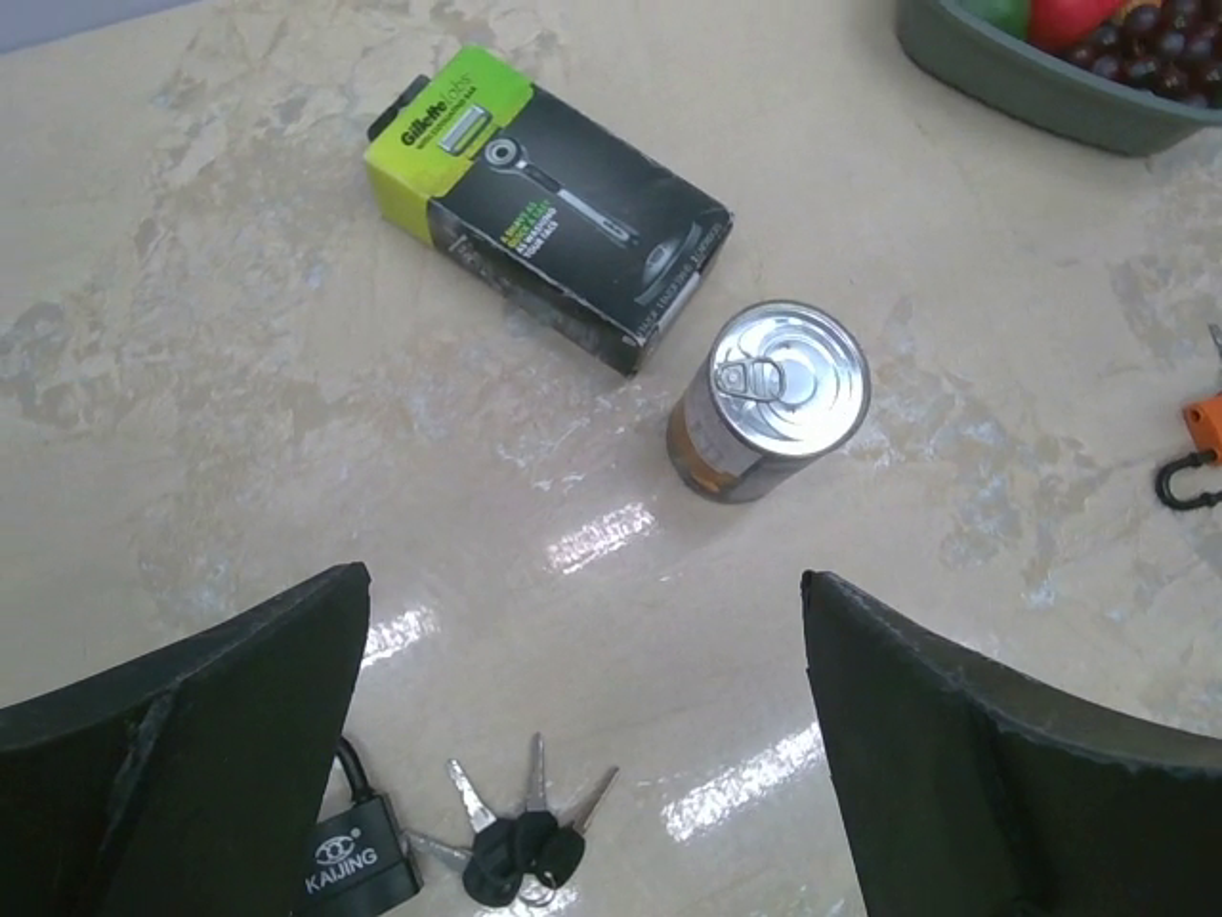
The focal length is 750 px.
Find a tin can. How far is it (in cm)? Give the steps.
Pixel: (778, 396)
Edges: (711, 351), (818, 458)
Apparent size = sqrt((818 - 711)^2 + (458 - 351)^2) = 151 px
Physical size: about 6.6 cm
Distance from the camera = focal length * physical size / apparent size = 750 * 6.6 / 151 = 32.8 cm
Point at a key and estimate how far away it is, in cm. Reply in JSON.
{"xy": [562, 854], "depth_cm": 36.0}
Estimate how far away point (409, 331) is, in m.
0.43
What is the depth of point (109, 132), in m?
0.43
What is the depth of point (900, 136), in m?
0.50
